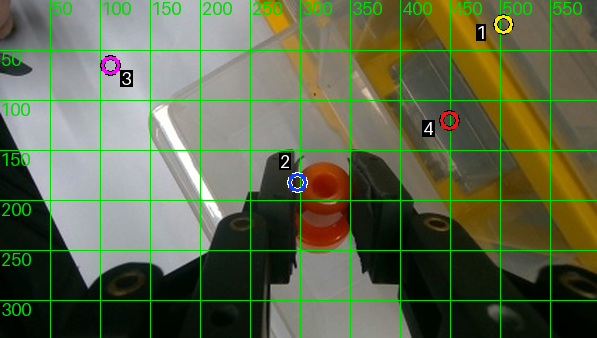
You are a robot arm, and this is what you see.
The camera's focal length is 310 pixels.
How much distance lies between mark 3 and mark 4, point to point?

about 31.8 cm

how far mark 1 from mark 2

about 8.1 cm

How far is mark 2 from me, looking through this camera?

about 9.9 cm

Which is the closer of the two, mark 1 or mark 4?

mark 1

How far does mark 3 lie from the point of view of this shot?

about 30.9 cm

